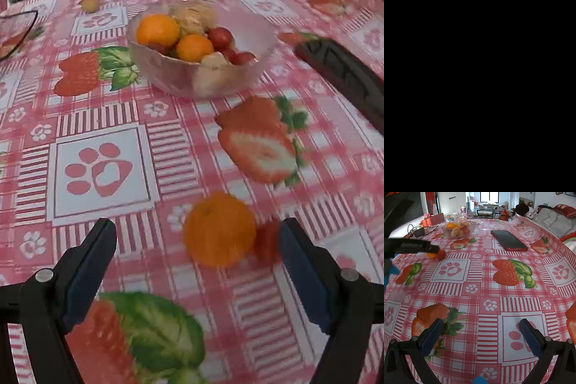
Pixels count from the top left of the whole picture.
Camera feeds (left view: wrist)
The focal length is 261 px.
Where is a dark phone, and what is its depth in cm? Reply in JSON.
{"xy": [357, 87], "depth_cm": 22.2}
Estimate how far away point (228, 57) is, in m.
0.209
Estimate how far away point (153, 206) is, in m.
0.154
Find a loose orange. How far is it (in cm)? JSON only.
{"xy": [219, 230], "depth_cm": 11.7}
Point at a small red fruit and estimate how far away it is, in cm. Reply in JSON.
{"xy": [267, 241], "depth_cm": 12.4}
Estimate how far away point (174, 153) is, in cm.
17.7
